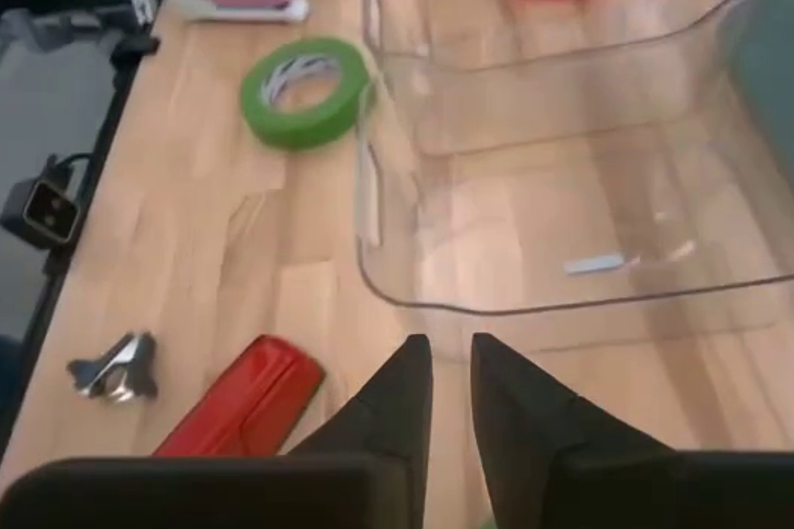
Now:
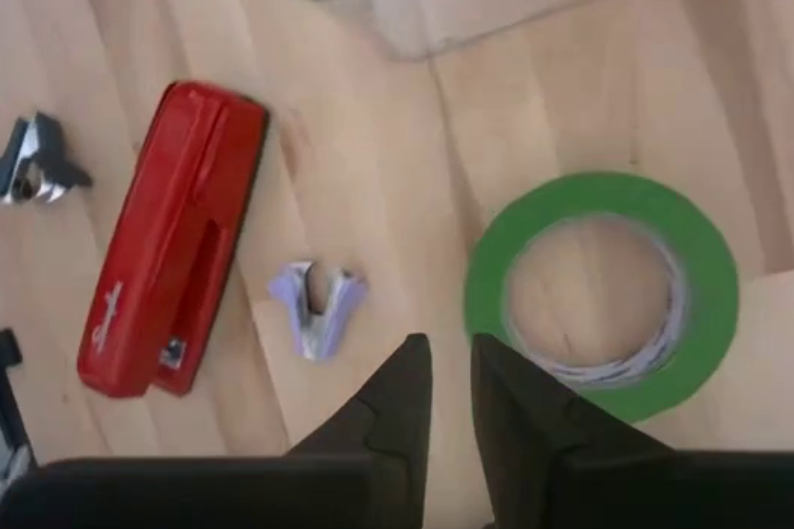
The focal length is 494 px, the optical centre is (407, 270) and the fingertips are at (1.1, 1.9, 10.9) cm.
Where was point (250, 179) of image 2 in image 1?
[293, 423]
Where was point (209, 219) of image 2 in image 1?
[247, 449]
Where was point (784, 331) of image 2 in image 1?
out of view
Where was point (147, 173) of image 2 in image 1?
[216, 396]
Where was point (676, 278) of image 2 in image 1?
out of view
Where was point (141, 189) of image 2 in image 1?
[205, 407]
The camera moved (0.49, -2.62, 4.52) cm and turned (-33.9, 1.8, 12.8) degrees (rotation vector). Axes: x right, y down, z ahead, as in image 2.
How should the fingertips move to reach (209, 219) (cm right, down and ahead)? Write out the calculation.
In image 1: (247, 449)
Lens distortion: small
With the camera's turn undone = (247, 449) rotated by (33.9, -1.8, -12.8) degrees = (247, 182)
Shift in x = 247 - 209 = 38 px
Pixels from centre = 247 - 407 = -160 px
Depth = (focal length * move right - pixels from centre * move ahead) / shift = (494 * 0.49 - (-160) * 4.52) / 38 = (242.06 - (-723.2)) / 38 = 965.26 / 38 = 25.4 cm
Right of the camera = (x - centre x) * depth / focal length = (209 - 407) * 25.4 / 494 = -10.2 cm
Down from the camera = (y - centre y) * depth / focal length = (219 - 270) * 25.4 / 494 = -2.6 cm
From the fingertips = (right, down, depth) - fingertips = (-10.2, -2.6, 25.4) - (1.1, 1.9, 10.9) = (-11.3, -4.5, 14.5) cm
If I closed now, would that point be between the fingertips? no
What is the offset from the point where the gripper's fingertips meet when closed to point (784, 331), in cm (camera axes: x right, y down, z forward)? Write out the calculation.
In image 1: out of view, so can't triangulate
Depth by eye: about 23.8 cm
Right of the camera: about 18.4 cm
Down from the camera: about 3.0 cm
From the fingertips = (right, down, depth) - fingertips = (18.4, 3.0, 23.8) - (1.1, 1.9, 10.9) = (17.3, 1.1, 12.9) cm
If I closed now, would that point be between the fingertips? no
